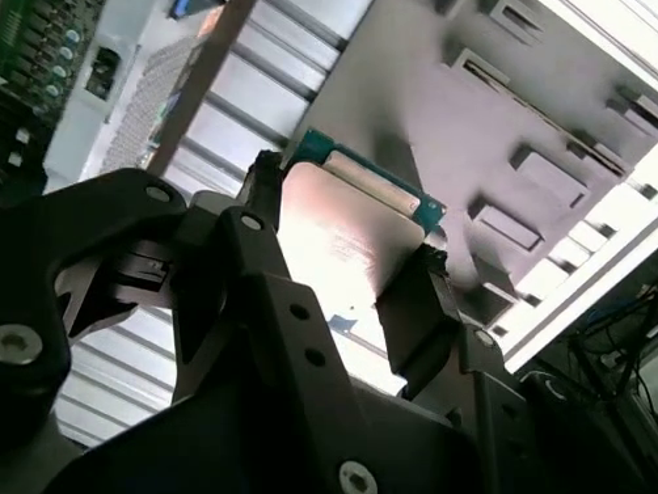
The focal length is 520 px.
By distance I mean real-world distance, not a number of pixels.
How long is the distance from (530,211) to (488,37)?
0.433 ft

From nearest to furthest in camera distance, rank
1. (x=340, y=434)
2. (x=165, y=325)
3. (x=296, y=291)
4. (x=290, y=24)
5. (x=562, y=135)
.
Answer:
1. (x=340, y=434)
2. (x=296, y=291)
3. (x=290, y=24)
4. (x=562, y=135)
5. (x=165, y=325)

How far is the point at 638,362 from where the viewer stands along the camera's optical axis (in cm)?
136.3

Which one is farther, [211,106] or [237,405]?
[211,106]

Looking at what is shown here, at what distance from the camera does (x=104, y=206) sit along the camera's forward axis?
93mm

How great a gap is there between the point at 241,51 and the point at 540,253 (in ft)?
0.90

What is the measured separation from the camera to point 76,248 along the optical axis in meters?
0.08

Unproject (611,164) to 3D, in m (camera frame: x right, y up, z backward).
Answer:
(0.188, 0.055, -0.357)

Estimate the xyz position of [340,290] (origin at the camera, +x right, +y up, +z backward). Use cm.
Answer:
(0.3, -1.3, -15.6)

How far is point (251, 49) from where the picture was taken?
35.7 cm

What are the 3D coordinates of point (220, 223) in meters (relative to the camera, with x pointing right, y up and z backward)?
(-0.023, 0.005, -0.108)

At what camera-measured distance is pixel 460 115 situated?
1.210 ft

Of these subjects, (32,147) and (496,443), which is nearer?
(496,443)

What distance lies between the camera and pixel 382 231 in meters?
0.15

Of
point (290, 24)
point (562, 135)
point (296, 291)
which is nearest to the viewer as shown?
point (296, 291)

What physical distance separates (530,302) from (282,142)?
250 millimetres

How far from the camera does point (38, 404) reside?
59 millimetres

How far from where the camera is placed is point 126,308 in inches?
4.05

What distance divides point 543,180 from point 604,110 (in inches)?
2.33

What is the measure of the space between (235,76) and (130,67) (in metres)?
0.17

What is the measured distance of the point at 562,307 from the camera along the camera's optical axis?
45.1 centimetres

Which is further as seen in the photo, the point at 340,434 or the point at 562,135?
the point at 562,135

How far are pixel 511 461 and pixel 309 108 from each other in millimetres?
325
